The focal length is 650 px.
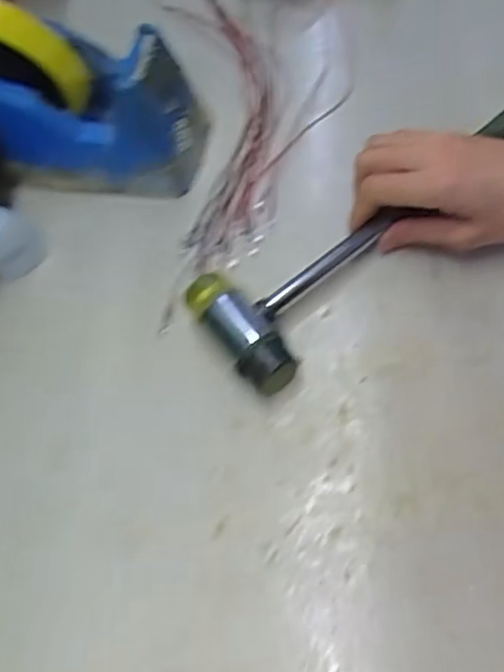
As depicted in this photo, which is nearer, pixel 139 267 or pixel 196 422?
pixel 196 422

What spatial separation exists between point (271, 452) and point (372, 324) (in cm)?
9.8

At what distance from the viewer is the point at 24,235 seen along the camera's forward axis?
43.6 centimetres

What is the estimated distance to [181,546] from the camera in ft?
1.214

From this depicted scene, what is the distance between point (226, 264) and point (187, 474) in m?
0.135

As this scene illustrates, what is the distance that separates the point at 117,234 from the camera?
0.457 m

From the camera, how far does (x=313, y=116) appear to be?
1.510 feet

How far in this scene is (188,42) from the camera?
0.500m

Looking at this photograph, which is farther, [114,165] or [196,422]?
[114,165]

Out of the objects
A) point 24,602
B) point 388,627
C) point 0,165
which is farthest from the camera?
point 0,165

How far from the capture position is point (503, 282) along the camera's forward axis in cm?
38.9

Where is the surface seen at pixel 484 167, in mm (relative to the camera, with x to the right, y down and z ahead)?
(131, -95, 352)

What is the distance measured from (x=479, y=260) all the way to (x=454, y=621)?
210mm

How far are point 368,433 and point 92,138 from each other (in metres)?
0.254

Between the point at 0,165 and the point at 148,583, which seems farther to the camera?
the point at 0,165

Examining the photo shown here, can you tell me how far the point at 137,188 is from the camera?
0.463 metres

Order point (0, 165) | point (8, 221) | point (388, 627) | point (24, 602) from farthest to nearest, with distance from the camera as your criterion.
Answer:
point (0, 165), point (8, 221), point (24, 602), point (388, 627)

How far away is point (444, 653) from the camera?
1.068ft

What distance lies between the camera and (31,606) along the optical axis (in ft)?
1.219

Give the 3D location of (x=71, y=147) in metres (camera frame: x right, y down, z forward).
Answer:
(-0.114, -0.122, 0.436)

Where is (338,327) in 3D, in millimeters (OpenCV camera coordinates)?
(54, -6, 399)

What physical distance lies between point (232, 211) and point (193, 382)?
119 millimetres

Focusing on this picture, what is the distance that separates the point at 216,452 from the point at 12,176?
251 mm
